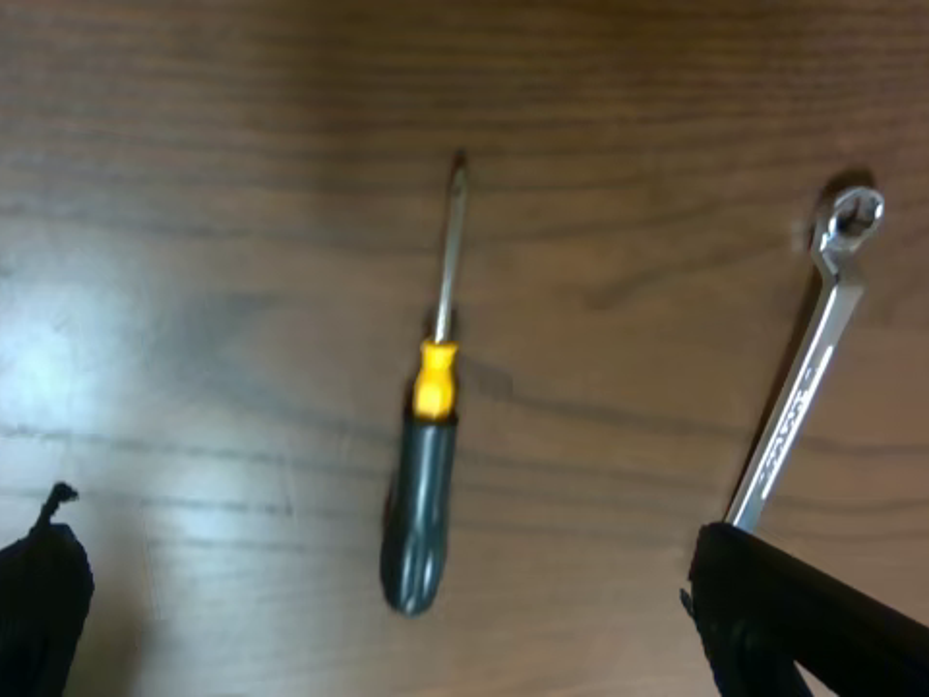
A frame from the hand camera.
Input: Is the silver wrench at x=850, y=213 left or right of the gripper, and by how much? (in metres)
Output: Maybe 0.150 metres right.
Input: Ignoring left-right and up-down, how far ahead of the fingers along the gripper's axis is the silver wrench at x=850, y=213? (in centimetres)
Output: Approx. 12.9 centimetres.
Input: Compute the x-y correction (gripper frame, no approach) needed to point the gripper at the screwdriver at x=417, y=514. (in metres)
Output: The gripper should go 0.010 metres right and 0.062 metres down.
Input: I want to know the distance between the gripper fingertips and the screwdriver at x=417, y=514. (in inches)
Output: That's about 4.3 inches.
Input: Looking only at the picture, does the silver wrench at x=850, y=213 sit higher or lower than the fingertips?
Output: The silver wrench at x=850, y=213 is higher in the picture.
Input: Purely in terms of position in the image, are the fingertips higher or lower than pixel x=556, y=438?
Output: The fingertips are lower in the image.
